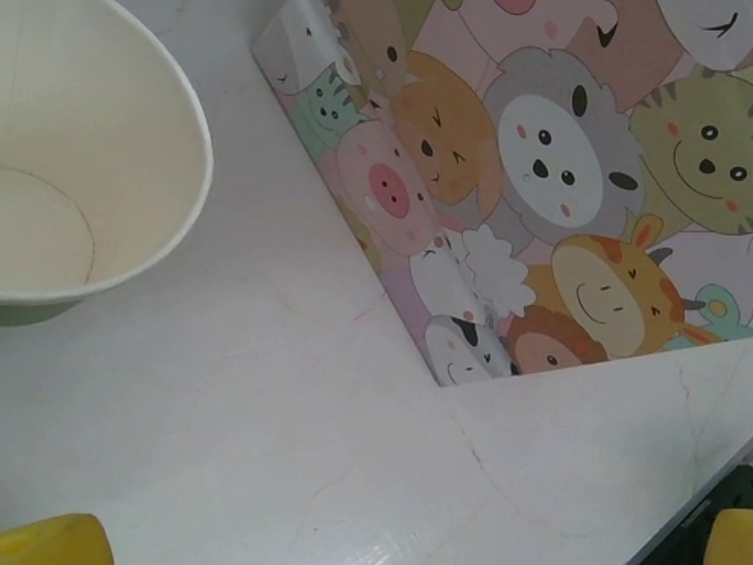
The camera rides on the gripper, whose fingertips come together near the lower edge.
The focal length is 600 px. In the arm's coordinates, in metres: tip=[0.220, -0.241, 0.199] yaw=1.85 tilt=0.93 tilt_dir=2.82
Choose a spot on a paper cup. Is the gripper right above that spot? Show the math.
Paper cup: at (64, 163)
Going straight down, the gripper lands at: (130, 511)
Gap right in the picture ≈ -0.043 m
Gap up in the picture ≈ 0.128 m
Picture right, in the arm's axes = (cos(yaw), sin(yaw)) = (cos(1.85), sin(1.85)) = (-0.276, 0.961)
Picture up, in the arm's axes = (-sin(yaw), cos(yaw)) = (-0.961, -0.276)
Move = gap right * picture right + gap up * picture up = -0.043 * (-0.276, 0.961) + 0.128 * (-0.961, -0.276) = (-0.111, -0.077) m
Target = tip + move = (0.220, -0.241) + (-0.111, -0.077) = (0.109, -0.318) m
Distance to move = sqrt((-0.111)^2 + (-0.077)^2) = 0.135 m
Lined up (within 0.02 m)? 0.135 >= 0.02, so no
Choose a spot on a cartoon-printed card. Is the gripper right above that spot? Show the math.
Cartoon-printed card: at (586, 161)
Going straight down, the gripper lands at: (130, 511)
Gap right in the picture ≈ 0.103 m
Gap up in the picture ≈ 0.117 m
Picture right, in the arm's axes = (cos(yaw), sin(yaw)) = (cos(1.85), sin(1.85)) = (-0.276, 0.961)
Picture up, in the arm's axes = (-sin(yaw), cos(yaw)) = (-0.961, -0.276)
Move = gap right * picture right + gap up * picture up = 0.103 * (-0.276, 0.961) + 0.117 * (-0.961, -0.276) = (-0.141, 0.067) m
Target = tip + move = (0.220, -0.241) + (-0.141, 0.067) = (0.079, -0.174) m
Distance to move = sqrt((-0.141)^2 + 0.067^2) = 0.156 m
Lined up (within 0.02 m)? 0.156 >= 0.02, so no
